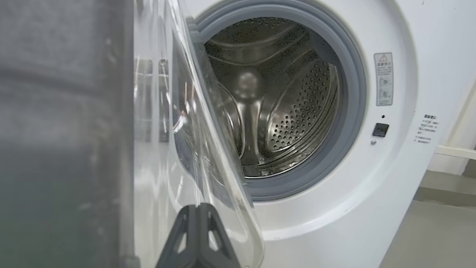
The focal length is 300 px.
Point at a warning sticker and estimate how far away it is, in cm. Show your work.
Location: (383, 58)
Opposite edges: (383, 53), (385, 105)
Span in pixels = √((385 − 383)² + (105 − 53)²) = 52 px
Physical span ≈ 7.8 cm
Depth = focal length × physical span / span in pixels = 300 × 7.8 / 52 = 45.0 cm
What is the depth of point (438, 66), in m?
0.406
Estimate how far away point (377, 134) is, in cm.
47.0
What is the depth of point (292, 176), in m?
0.520
